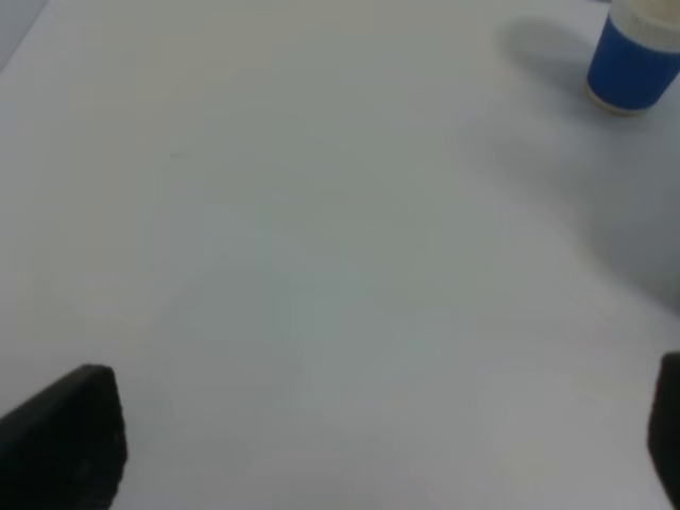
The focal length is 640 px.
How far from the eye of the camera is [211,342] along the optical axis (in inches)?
15.89

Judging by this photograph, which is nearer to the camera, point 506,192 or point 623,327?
point 623,327

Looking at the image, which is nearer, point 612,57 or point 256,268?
point 256,268

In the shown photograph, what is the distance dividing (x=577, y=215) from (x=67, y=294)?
0.367 m

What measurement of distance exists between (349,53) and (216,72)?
125 millimetres

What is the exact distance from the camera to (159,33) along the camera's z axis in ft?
2.017

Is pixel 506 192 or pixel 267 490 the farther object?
pixel 506 192

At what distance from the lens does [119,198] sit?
1.564ft

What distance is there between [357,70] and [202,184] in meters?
0.195

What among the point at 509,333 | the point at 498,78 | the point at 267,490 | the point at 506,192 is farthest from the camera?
the point at 498,78

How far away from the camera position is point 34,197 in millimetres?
473

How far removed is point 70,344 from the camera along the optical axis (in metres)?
0.396

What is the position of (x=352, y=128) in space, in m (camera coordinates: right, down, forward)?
(0.011, -0.103, 0.542)

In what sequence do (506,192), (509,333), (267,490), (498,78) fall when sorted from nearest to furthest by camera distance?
(267,490) < (509,333) < (506,192) < (498,78)

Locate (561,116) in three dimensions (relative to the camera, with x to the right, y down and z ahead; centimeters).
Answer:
(19.4, -11.8, 56.7)

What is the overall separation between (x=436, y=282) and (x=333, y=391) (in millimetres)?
110

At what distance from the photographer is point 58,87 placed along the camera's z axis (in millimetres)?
555

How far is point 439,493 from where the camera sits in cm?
35.2

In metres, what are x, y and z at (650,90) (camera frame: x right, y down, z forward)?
(0.254, -0.131, 0.531)

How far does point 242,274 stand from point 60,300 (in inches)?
4.57

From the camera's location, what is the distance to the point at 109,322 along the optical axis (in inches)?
16.09

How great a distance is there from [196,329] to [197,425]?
64mm

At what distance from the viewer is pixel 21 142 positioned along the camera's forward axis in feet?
1.669
